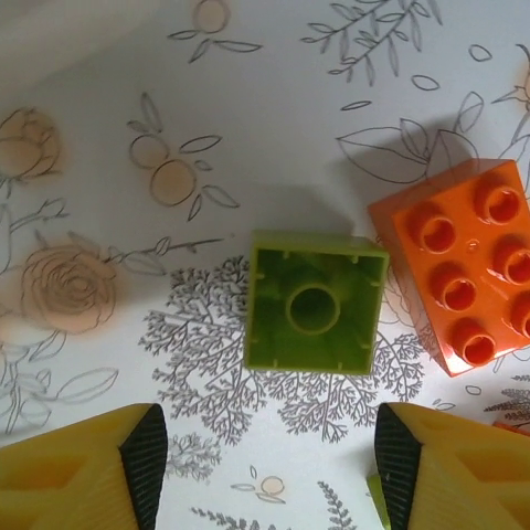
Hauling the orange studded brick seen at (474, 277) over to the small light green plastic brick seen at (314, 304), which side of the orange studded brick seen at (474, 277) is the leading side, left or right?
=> left
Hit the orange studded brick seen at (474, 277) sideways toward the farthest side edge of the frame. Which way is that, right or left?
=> left
